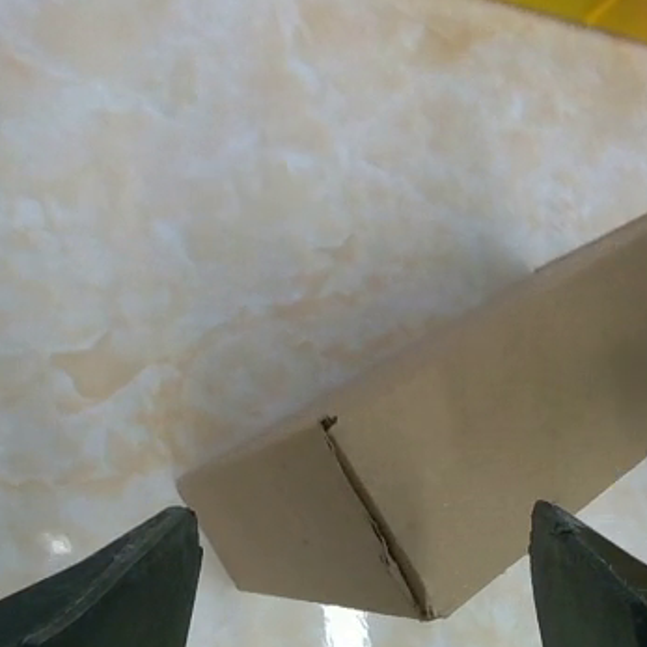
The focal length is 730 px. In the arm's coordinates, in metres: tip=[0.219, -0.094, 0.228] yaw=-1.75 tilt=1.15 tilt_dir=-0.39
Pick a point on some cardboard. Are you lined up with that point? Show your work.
Cardboard: pixel (386, 502)
Where the gripper would land if it went straight down: (172, 569)
Offset right in the image ≈ 0.023 m
Offset up in the image ≈ 0.009 m
Image right, in the arm's axes = (cos(yaw), sin(yaw)) = (cos(-1.75), sin(-1.75)) = (-0.178, -0.984)
Image up, in the arm's axes = (-sin(yaw), cos(yaw)) = (0.984, -0.178)
Move = offset right × image right + offset up × image up = 0.023 × (-0.178, -0.984) + 0.009 × (0.984, -0.178) = (0.005, -0.024) m
Goal = tip + move = (0.219, -0.094) + (0.005, -0.024) = (0.224, -0.118) m
Distance to move = √(0.005² + (-0.024)²) = 0.025 m
Lined up (within 0.02 m)? 0.025 ≥ 0.02, so no
